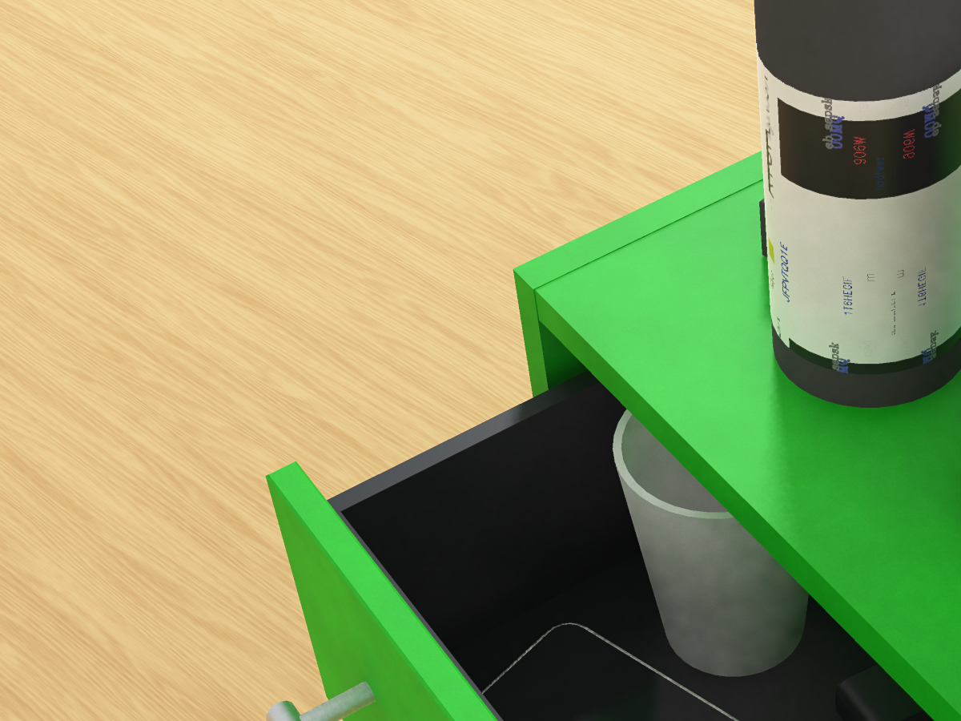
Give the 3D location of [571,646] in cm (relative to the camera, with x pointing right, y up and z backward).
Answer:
(3.4, -10.8, -83.2)

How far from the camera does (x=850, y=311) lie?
696mm

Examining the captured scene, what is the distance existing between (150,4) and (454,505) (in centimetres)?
80.6

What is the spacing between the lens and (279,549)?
112.0cm

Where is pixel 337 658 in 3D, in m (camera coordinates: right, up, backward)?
(-0.051, -0.106, -0.788)

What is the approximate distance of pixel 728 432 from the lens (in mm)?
723

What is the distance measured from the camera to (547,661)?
828mm

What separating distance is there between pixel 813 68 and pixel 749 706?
10.72 inches

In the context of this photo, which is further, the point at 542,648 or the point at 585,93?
the point at 585,93

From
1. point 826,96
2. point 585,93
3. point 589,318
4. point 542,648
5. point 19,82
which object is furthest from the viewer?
point 19,82

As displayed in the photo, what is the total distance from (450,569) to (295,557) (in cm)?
7.1

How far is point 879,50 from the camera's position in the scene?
628mm

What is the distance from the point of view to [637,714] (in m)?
0.804

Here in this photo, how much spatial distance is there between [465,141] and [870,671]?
635 millimetres

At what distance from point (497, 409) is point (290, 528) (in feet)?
1.382

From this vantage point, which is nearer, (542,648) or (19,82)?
(542,648)

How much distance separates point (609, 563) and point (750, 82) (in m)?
0.567

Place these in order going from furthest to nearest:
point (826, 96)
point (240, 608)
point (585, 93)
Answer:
point (585, 93), point (240, 608), point (826, 96)

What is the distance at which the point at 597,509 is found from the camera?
84.6 centimetres

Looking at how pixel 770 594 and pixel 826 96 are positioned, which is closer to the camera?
pixel 826 96

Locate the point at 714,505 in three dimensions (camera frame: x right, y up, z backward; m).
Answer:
(0.089, -0.055, -0.837)

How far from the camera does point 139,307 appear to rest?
4.193 ft

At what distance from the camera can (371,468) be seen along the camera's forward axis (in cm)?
115.5
